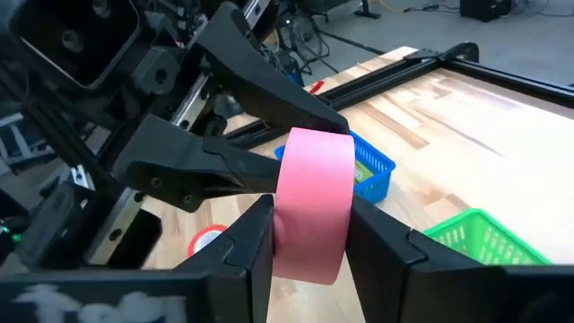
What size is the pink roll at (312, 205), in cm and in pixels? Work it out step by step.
Actual size ≈ 5.3 cm
Edge pixels: (302, 280), (323, 132)
Size in pixels = √((323 - 302)² + (280 - 132)²) = 149 px
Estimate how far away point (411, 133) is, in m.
0.478
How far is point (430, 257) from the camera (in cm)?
6.1
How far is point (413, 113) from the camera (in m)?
0.519
